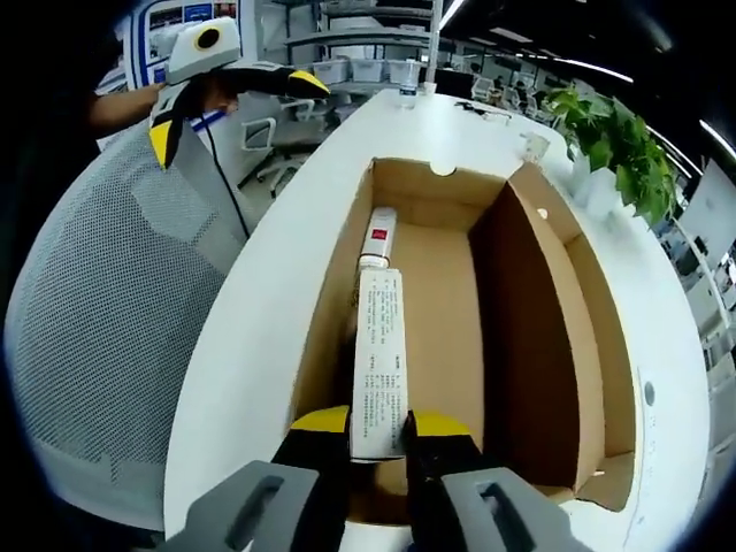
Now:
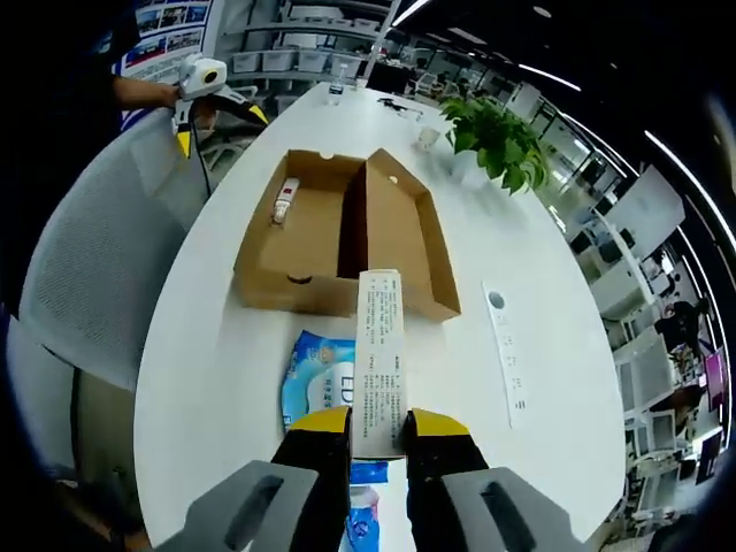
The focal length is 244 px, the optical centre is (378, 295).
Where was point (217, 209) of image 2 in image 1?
[256, 266]
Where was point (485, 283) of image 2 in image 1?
[641, 370]
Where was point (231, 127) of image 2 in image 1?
[290, 143]
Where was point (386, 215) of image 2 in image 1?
[569, 296]
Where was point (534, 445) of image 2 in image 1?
out of view
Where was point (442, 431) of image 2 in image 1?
on the gripper
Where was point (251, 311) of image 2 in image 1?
hidden
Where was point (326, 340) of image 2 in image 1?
out of view
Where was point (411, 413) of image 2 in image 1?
on the gripper
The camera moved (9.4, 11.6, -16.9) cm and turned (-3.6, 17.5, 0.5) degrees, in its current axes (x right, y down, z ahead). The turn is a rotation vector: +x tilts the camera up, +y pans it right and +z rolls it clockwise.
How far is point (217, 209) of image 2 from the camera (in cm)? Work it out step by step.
Match in image 1: (256, 266)
Lens distortion: too large to triangulate
Depth: about 36.5 cm
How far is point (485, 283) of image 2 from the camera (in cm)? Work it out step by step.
Match in image 1: (641, 370)
Lens distortion: too large to triangulate
Depth: about 46.7 cm
